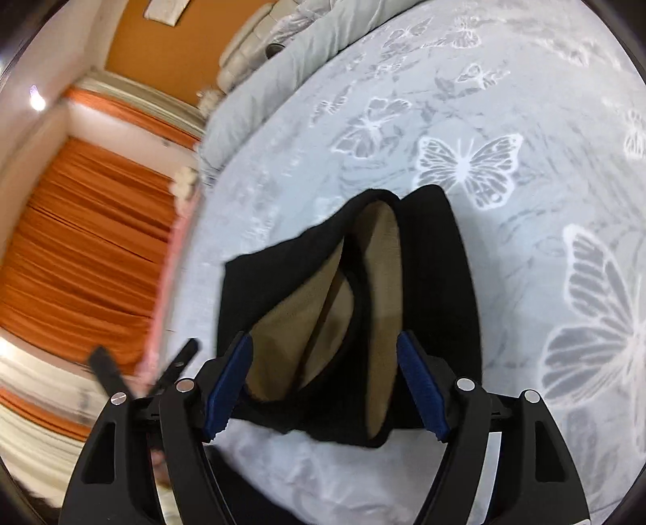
what is distance of the spot at pixel (x=150, y=240) to the camera
I need it in cm. Digits only. 200.3
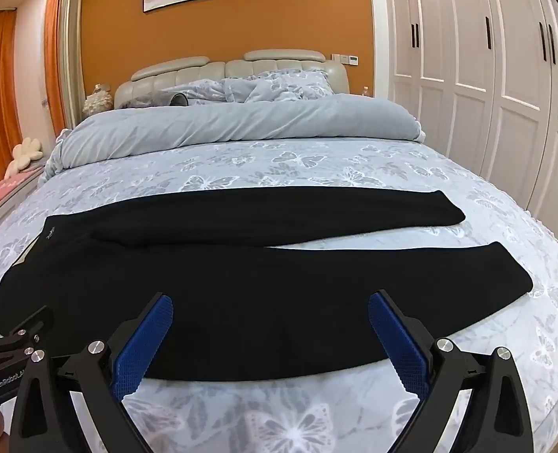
what is distance of the spot at pixel (x=288, y=397) to the camera
I need it in cm. Digits only. 16.9
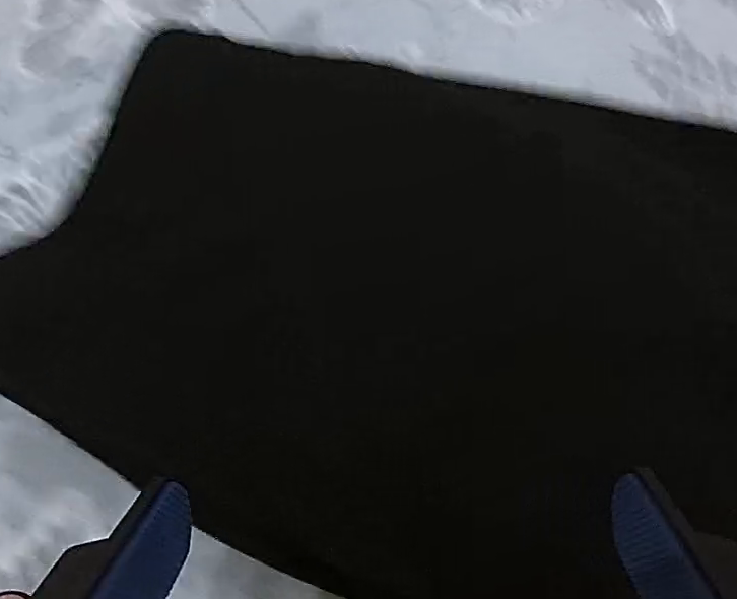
what is distance of the spot at pixel (x=265, y=6) to the camera
I need it in cm. Digits only. 31.2
